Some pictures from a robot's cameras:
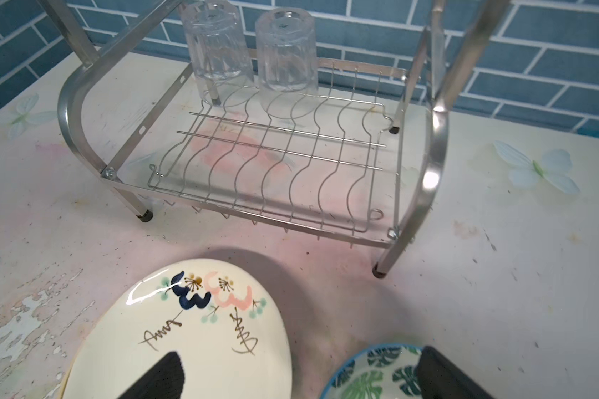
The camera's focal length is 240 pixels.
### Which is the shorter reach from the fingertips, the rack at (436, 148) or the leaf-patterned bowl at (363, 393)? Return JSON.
{"estimate": "leaf-patterned bowl"}

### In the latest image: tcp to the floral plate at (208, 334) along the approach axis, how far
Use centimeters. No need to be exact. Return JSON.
{"estimate_cm": 10}

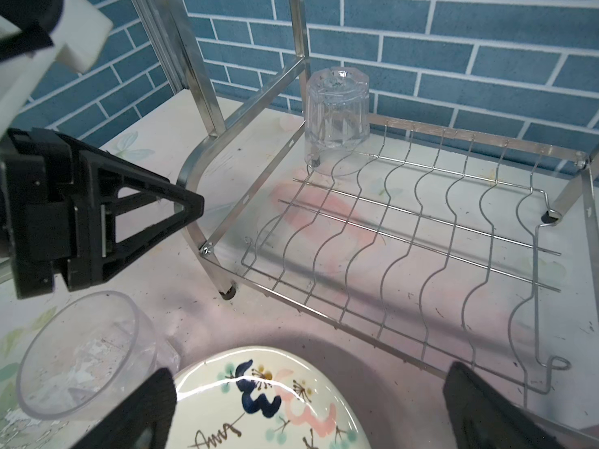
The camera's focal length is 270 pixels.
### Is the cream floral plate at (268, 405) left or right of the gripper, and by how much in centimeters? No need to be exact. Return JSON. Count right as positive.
{"right_cm": -3}

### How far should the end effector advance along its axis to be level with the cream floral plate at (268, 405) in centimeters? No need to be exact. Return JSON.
{"estimate_cm": 7}

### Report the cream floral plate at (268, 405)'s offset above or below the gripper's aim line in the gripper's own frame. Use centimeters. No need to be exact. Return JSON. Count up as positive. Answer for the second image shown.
{"up_cm": -13}

